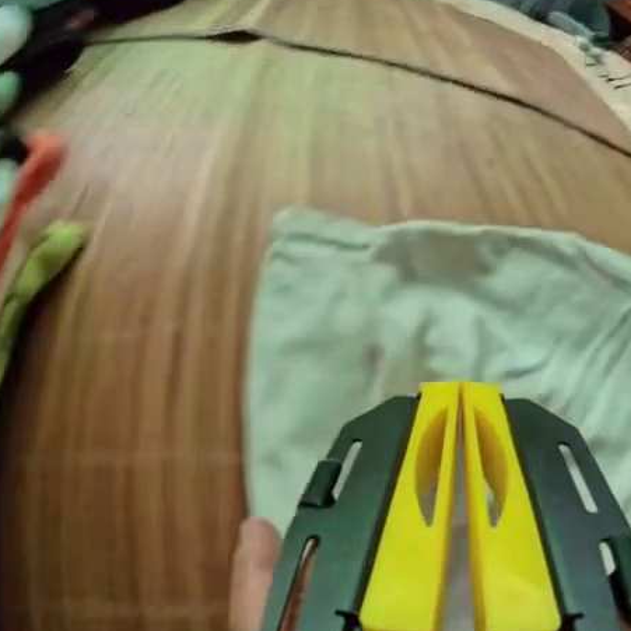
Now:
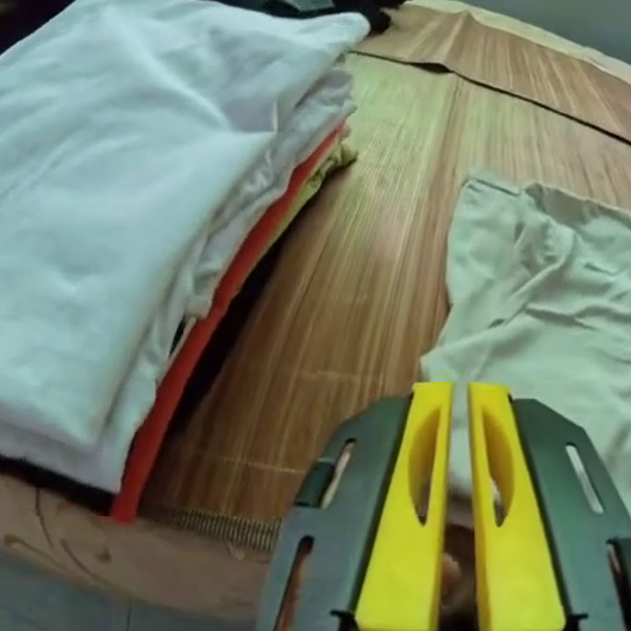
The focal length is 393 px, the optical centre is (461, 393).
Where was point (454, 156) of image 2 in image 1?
[251, 186]
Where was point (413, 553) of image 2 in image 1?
moved
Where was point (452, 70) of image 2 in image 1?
[264, 35]
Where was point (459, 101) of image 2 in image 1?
[270, 78]
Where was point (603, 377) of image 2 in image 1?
hidden
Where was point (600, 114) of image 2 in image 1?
[480, 68]
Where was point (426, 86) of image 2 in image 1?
[222, 64]
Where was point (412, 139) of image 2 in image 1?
[180, 172]
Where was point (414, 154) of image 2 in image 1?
[181, 204]
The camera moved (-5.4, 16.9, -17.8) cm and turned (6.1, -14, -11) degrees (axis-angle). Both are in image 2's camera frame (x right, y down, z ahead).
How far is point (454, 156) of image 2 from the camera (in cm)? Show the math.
Match in image 1: (251, 186)
Lens distortion: too large to triangulate
Estimated depth ≈ 48.0 cm
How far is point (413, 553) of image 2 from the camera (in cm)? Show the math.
Match in image 1: it moved, so can't triangulate
Estimated depth ≈ 7.3 cm
